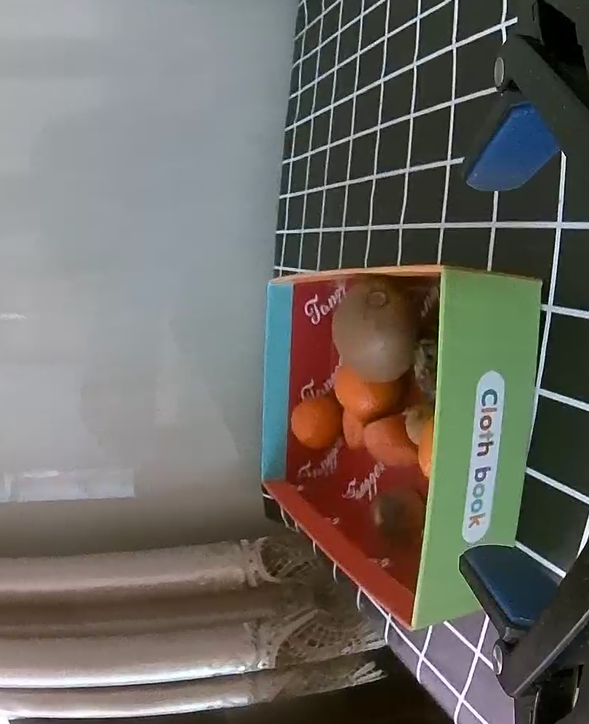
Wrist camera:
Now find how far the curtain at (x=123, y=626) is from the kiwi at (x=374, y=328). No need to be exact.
Looks like 51 cm.
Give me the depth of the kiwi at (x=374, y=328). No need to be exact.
It's 27 cm away.
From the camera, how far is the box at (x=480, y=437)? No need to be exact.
I'd estimate 21 cm.
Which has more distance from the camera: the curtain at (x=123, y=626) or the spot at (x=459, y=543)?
I think the curtain at (x=123, y=626).
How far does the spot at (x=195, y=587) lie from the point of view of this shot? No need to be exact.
Around 62 cm.
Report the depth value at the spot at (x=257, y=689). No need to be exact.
The spot at (x=257, y=689) sits about 56 cm away.
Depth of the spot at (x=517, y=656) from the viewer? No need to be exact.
8 cm.
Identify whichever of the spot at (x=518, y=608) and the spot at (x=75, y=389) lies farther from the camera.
The spot at (x=75, y=389) lies farther out.
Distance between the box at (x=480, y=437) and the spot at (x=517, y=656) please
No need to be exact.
Just about 14 cm.
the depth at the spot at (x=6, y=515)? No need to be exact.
The spot at (x=6, y=515) sits about 60 cm away.
